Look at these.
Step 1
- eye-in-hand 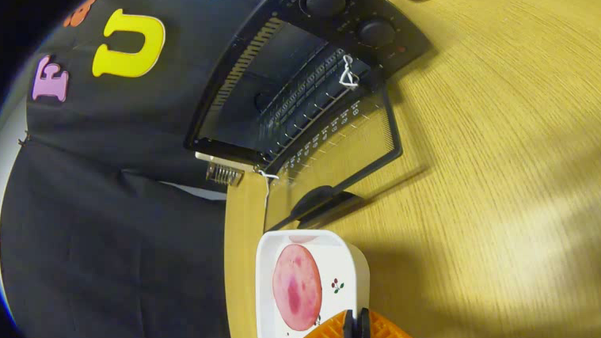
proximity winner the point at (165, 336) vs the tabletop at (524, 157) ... The tabletop at (524, 157)
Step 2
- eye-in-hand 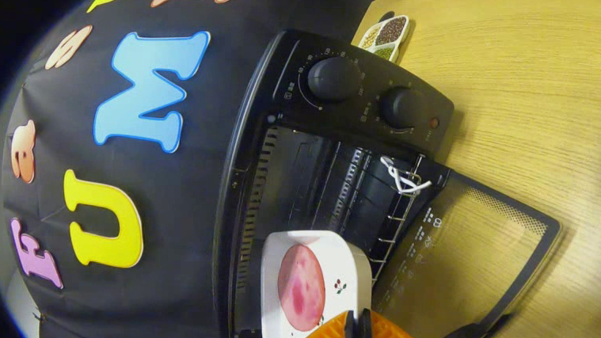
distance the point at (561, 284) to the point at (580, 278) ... 1.6 centimetres
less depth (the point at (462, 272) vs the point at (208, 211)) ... The point at (462, 272)
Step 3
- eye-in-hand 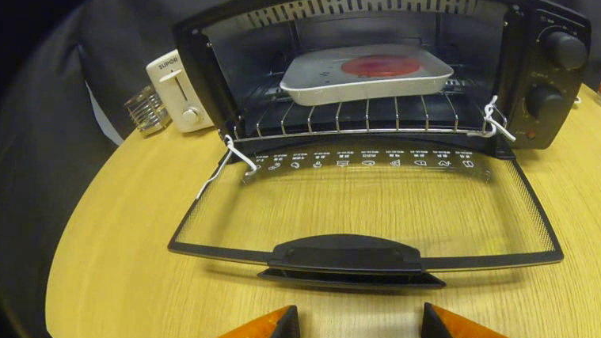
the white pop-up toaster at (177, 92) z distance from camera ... 32.5 centimetres
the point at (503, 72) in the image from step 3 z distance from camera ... 14.3 centimetres
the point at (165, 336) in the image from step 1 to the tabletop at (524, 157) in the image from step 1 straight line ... 97.2 centimetres
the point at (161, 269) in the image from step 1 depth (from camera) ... 73.1 centimetres
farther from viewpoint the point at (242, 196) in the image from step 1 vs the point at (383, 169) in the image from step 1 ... The point at (242, 196) in the image from step 1
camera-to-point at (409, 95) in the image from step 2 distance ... 17.8 centimetres
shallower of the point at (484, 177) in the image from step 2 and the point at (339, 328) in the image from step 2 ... The point at (339, 328) in the image from step 2
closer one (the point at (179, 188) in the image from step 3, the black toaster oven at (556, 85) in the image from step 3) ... The black toaster oven at (556, 85) in the image from step 3
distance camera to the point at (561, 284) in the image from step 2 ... 8.8 centimetres
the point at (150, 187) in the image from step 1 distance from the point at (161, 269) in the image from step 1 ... 35.8 centimetres
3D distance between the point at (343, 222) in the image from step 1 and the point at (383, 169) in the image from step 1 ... 8.6 centimetres
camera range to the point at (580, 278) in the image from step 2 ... 7.6 centimetres
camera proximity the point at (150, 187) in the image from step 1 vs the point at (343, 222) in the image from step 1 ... The point at (343, 222) in the image from step 1
